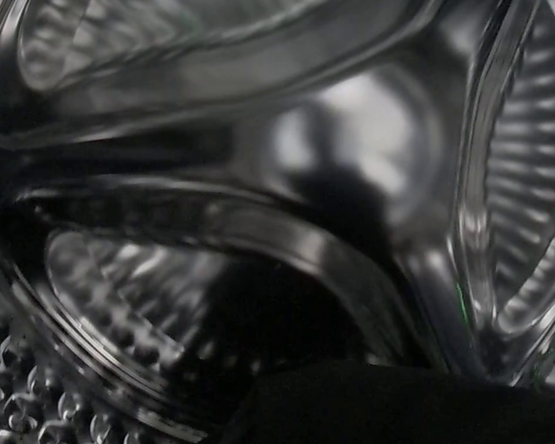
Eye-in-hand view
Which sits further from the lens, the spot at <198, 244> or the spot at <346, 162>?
The spot at <198, 244>.

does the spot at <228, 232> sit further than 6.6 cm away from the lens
Yep.

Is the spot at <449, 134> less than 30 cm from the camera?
Yep.

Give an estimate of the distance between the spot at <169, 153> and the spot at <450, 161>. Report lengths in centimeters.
About 14.1 cm.

